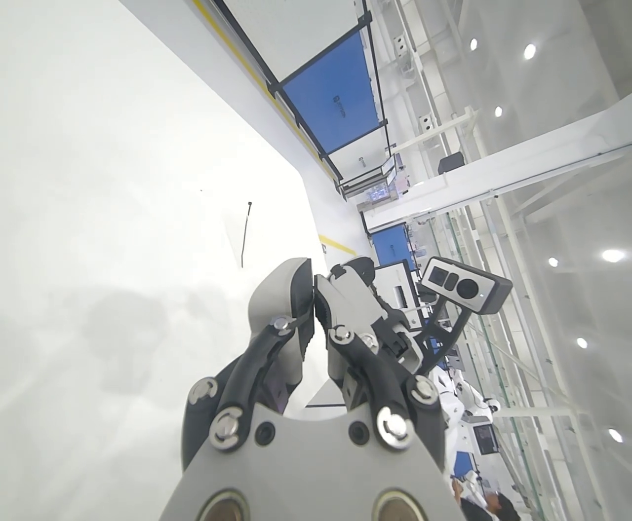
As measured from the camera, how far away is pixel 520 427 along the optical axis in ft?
13.830

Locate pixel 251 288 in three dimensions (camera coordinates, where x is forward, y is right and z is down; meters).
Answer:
(0.346, -0.099, 0.022)

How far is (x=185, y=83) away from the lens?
33.0 cm

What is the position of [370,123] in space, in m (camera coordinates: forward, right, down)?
(2.635, 0.669, -1.824)

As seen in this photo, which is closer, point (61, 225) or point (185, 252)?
point (61, 225)

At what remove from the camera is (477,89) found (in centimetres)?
388.9

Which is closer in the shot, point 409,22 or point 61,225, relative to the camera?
point 61,225

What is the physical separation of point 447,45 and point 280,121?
4.586 meters

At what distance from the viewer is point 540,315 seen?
12.946ft

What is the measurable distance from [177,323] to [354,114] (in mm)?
2990

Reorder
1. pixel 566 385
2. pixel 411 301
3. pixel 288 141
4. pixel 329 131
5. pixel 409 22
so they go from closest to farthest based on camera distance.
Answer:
pixel 411 301, pixel 288 141, pixel 329 131, pixel 566 385, pixel 409 22

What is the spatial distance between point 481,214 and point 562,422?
404.3 cm

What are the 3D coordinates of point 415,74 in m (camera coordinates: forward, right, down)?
(4.412, 2.044, -4.056)

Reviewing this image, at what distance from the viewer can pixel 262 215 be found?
0.434 m

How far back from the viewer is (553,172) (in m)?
2.740

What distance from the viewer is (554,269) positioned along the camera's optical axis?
3557 millimetres

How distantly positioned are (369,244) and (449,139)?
8.530ft

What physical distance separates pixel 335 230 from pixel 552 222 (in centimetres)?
352.7

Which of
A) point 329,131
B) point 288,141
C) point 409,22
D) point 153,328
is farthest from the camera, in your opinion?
point 409,22

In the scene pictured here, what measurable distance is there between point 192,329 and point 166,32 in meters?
1.773

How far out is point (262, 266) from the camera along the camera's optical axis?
0.392 meters

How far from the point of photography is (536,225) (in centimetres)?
375.6

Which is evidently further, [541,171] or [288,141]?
[541,171]
